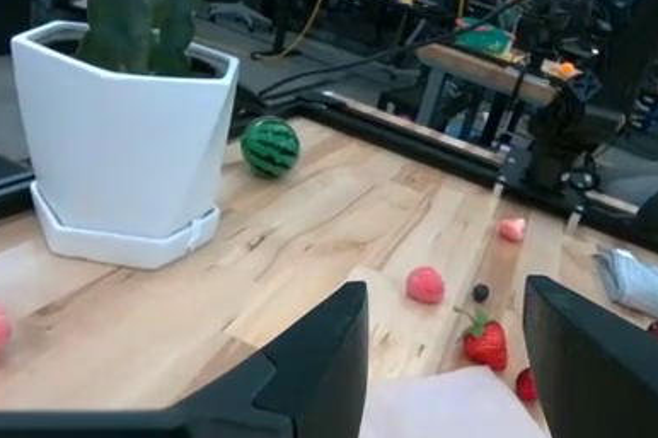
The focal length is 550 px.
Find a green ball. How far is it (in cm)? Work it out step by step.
Pixel: (271, 142)
Edge pixels: (270, 116), (270, 176)
Apparent size = 176 − 116 = 60 px
Real size ≈ 6.3 cm
Depth = focal length × real size / apparent size = 550 × 6.3 / 60 = 57.8 cm
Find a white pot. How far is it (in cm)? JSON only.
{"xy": [126, 132], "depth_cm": 33.9}
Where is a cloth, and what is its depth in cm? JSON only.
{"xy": [638, 285], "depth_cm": 56.7}
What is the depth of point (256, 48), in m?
4.049
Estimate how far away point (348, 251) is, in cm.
49.9
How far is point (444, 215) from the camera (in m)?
0.636
